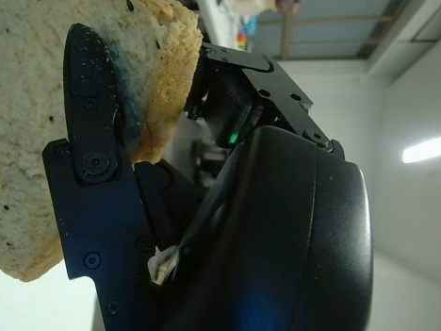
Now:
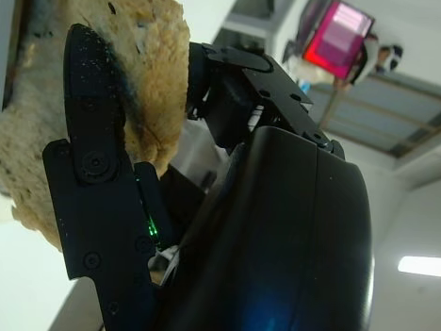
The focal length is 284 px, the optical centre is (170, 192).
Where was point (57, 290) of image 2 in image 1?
[82, 300]
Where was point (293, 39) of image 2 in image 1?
out of view
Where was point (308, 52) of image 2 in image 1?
out of view
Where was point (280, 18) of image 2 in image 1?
out of view
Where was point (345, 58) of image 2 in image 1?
out of view
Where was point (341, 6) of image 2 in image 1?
out of view
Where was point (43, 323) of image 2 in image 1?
out of view
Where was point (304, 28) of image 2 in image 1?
out of view
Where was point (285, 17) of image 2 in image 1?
out of view
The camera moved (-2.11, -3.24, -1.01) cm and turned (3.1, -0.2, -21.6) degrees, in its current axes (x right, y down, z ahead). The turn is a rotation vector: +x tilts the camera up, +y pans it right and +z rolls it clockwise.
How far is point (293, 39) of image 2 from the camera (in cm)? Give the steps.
Same point in image 1: out of view, so can't triangulate
Estimated depth ≈ 134.5 cm
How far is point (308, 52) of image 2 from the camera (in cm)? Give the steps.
Same point in image 1: out of view, so can't triangulate
Estimated depth ≈ 148.2 cm
